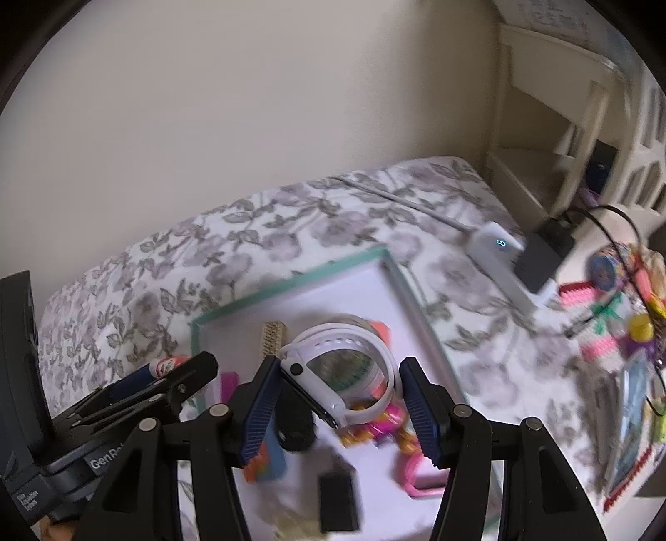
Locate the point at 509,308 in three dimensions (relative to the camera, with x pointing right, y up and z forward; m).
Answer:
(0.185, -0.017, 0.233)

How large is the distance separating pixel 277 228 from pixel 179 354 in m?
0.212

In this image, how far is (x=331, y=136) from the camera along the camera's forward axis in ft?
1.157

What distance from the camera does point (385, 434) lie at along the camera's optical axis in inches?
6.76

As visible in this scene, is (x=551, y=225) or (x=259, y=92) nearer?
(x=551, y=225)

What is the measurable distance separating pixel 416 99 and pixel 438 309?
334 mm

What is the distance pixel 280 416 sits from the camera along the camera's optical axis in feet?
0.634

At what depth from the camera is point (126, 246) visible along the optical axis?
42.1 centimetres

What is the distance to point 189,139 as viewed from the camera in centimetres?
30.1

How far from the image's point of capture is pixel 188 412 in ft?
0.745

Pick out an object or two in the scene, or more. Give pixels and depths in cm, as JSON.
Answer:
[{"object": "white smartwatch", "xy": [333, 375], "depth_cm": 18.6}, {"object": "tray", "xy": [291, 287], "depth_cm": 26.4}, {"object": "floral blanket", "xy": [167, 300], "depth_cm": 31.1}, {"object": "black adapter", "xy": [545, 254], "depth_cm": 16.7}, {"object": "patterned bar", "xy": [273, 337], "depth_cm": 24.1}, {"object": "black block", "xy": [337, 495], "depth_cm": 14.3}]

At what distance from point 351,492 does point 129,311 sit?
407mm

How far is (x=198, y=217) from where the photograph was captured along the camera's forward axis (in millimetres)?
397

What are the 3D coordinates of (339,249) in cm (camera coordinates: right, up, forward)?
(0.2, 5.2, 30.4)

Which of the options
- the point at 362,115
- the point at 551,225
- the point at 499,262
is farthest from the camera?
the point at 362,115

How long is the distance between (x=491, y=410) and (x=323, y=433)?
15.5cm

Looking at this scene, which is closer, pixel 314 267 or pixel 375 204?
pixel 314 267

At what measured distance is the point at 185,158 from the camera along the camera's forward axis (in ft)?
1.064
